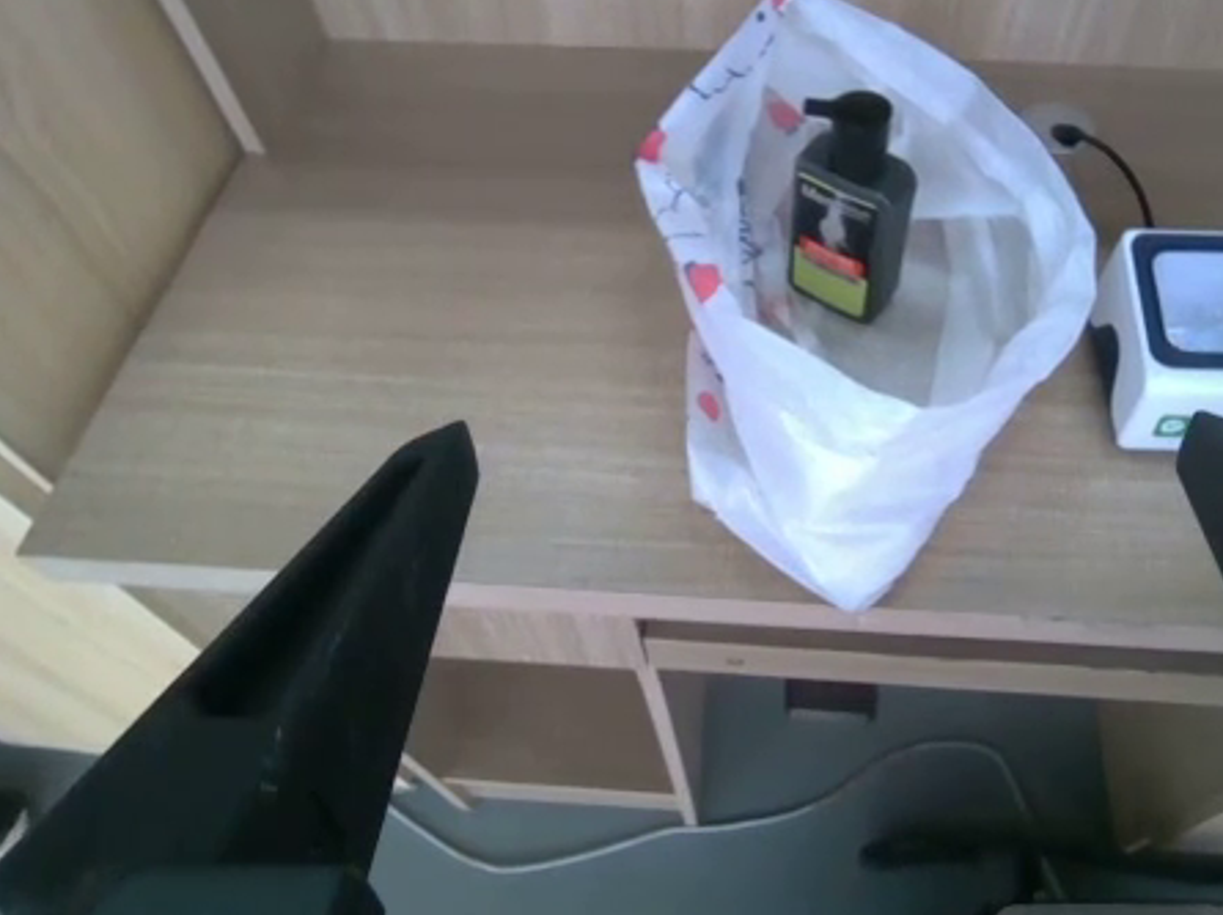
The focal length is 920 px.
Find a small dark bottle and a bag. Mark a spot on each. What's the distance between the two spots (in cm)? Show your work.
Small dark bottle: pixel (853, 179), depth ~ 47.8 cm
Bag: pixel (845, 413), depth ~ 37.5 cm
Difference across the image ~ 13.2 cm
Depth difference = 47.8 - 37.5 = 10.3 cm
Total distance = sqrt(difference across the image**2 + depth difference**2) = sqrt(13.2**2 + 10.3**2) = 16.7 cm
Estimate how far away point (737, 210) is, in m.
0.552
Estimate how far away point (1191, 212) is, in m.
0.613
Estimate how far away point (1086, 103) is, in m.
0.674
